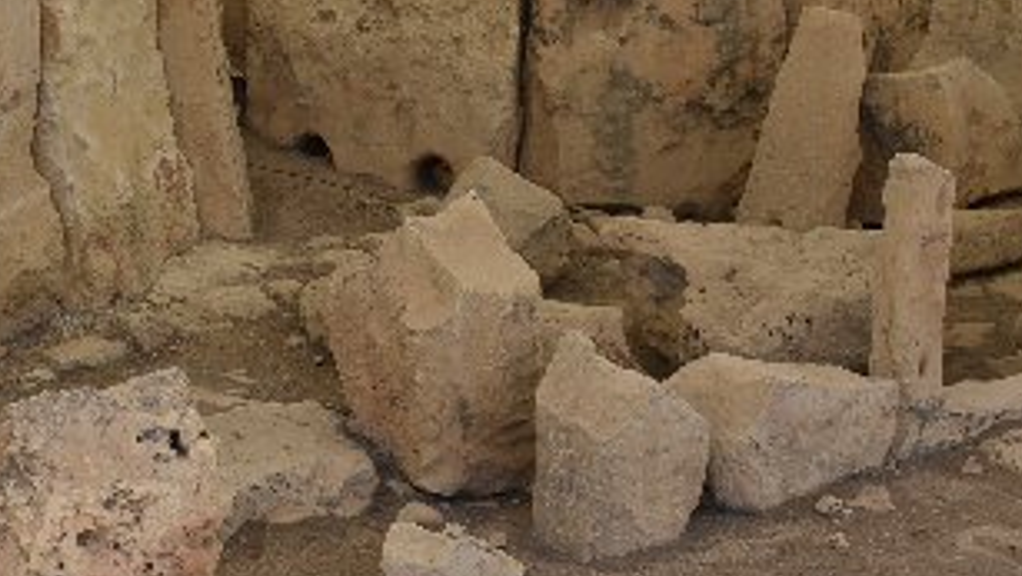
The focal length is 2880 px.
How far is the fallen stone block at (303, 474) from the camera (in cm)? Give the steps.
Edges: (221, 465), (375, 465)
Physical size ≈ 33.4 cm
Size in pixels = 375 − 221 = 154 px
Distance from the camera = focal length × physical size ÷ size in pixels = 2880 × 33.4 ÷ 154 = 624.6 cm
